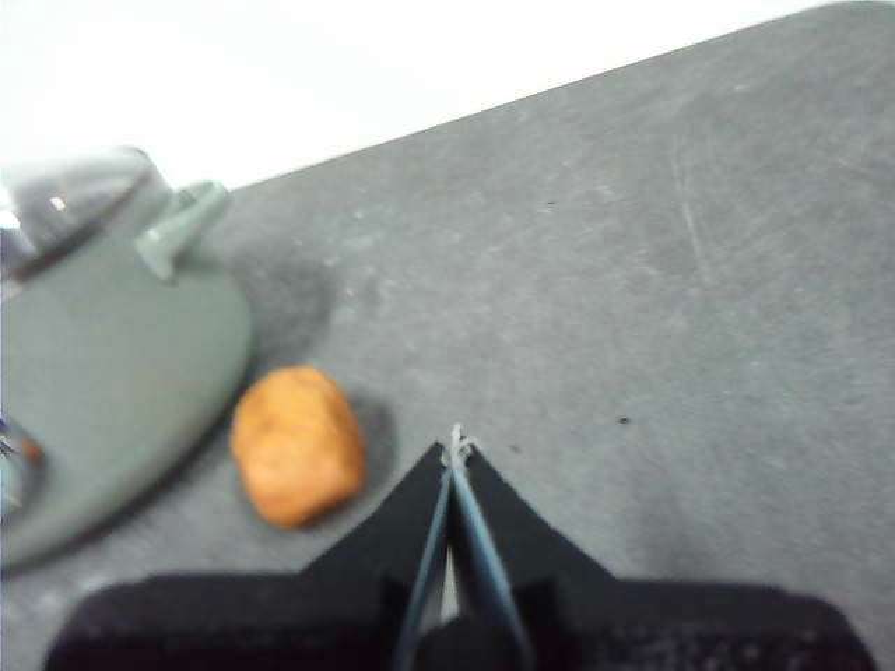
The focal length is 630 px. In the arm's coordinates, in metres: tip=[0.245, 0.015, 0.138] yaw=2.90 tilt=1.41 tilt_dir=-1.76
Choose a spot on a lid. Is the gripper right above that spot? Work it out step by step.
Lid: at (53, 201)
Going straight down, the gripper lands: below the picture
Error right in the picture ≈ -0.270 m
Error up in the picture ≈ 0.302 m
Picture right, in the arm's axes = (cos(yaw), sin(yaw)) = (cos(2.90), sin(2.90)) = (-0.971, 0.239)
Picture up, in the arm's axes = (-sin(yaw), cos(yaw)) = (-0.239, -0.971)
Move = error right × picture right + error up × picture up = -0.270 × (-0.971, 0.239) + 0.302 × (-0.239, -0.971) = (0.190, -0.358) m
Target = tip + move = (0.245, 0.015) + (0.190, -0.358) = (0.435, -0.343) m
Length of the move = √(0.190² + (-0.358)²) = 0.405 m
Lined up (within 0.02 m)? 0.405 ≥ 0.02, so no
